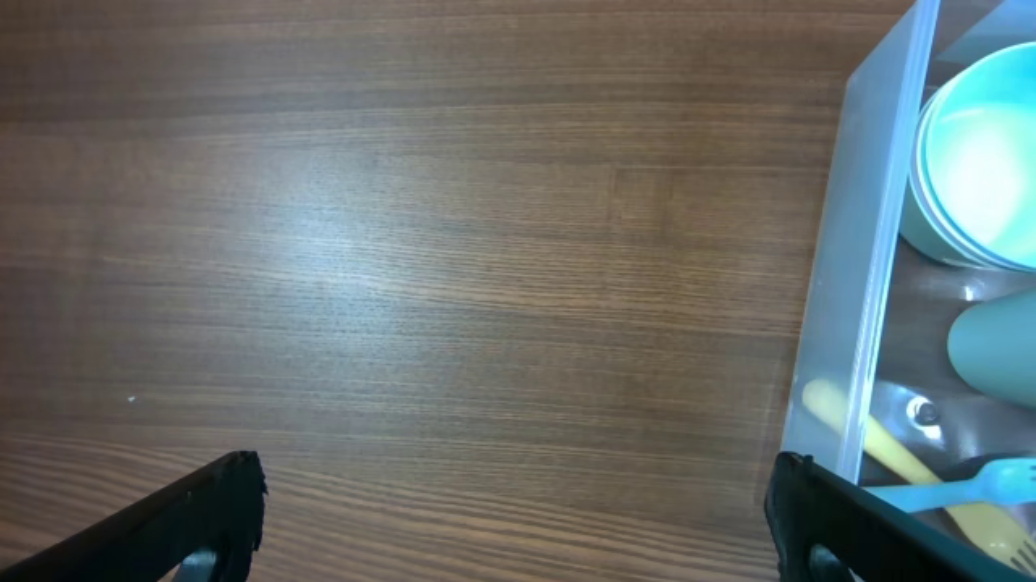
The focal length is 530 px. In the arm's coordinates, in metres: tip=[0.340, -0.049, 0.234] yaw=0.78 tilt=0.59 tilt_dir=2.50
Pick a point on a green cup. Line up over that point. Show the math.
Green cup: pixel (991, 346)
Spot straight below the gripper: (555, 393)
Gap right in the image: about 0.234 m
Gap up in the image: about 0.032 m
Image right, in the arm's axes = (cos(yaw), sin(yaw)) = (cos(0.78), sin(0.78)) = (0.711, 0.703)
Image up, in the arm's axes = (-sin(yaw), cos(yaw)) = (-0.703, 0.711)
Move = gap right * image right + gap up * image up = 0.234 * (0.711, 0.703) + 0.032 * (-0.703, 0.711) = (0.144, 0.187) m
Goal = tip + move = (0.340, -0.049) + (0.144, 0.187) = (0.484, 0.138) m
Length of the move = sqrt(0.144^2 + 0.187^2) = 0.236 m
Lined up before the move (within 0.02 m)? 0.236 >= 0.02, so no
